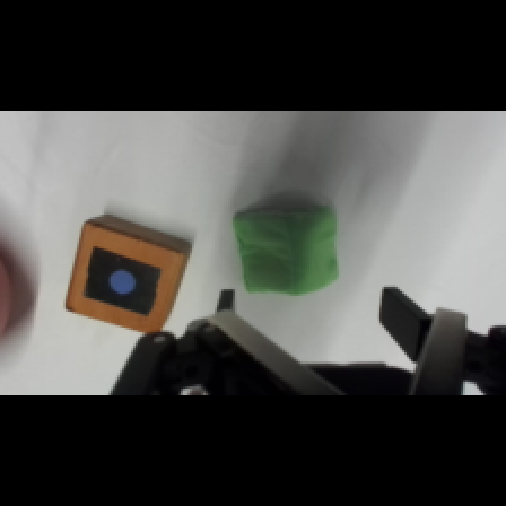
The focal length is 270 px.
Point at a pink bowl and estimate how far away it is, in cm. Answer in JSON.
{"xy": [3, 281], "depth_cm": 24.5}
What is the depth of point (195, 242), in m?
0.271
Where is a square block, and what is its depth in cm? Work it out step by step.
Pixel: (127, 274)
Opposite edges: (77, 259), (176, 288)
Size in pixels = √((176 − 77)² + (288 − 259)²) = 103 px
Physical size ≈ 8.7 cm
Distance from the camera = focal length × physical size / size in pixels = 270 × 8.7 / 103 = 22.8 cm
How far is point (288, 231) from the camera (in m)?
0.223
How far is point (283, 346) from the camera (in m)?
0.307
